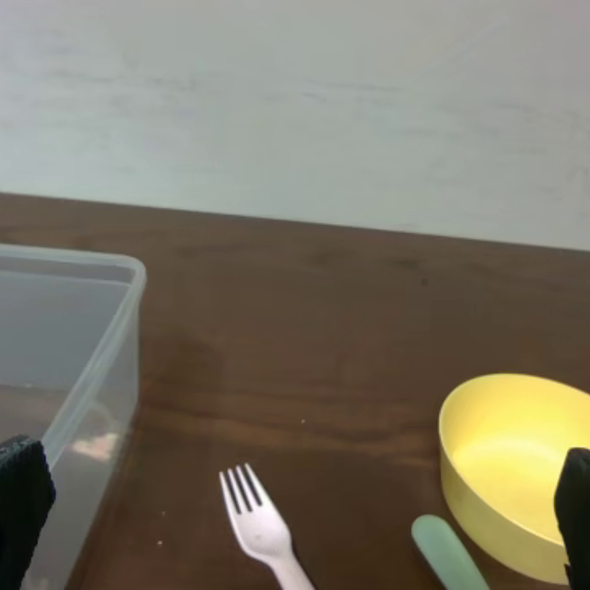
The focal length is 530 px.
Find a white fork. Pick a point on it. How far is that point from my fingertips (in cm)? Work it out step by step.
Where the fingertips would meet: at (293, 488), depth ≈ 9.5 cm
White fork: at (261, 531), depth ≈ 27.2 cm
Ahead = object depth − fingertip depth = 27.2 − 9.5 = 17.7 cm
Right of the fingertips ≈ -1.7 cm
Down from the fingertips ≈ 8.8 cm
Distance = √(ahead² + right² + down²) = √(17.7² + (-1.7)² + 8.8²) = 19.8 cm
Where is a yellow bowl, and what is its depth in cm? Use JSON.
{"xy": [517, 418], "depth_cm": 33.3}
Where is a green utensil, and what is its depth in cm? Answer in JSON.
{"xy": [448, 556], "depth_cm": 26.7}
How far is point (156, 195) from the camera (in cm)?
60.1
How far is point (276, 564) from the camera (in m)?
0.26
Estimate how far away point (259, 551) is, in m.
0.26
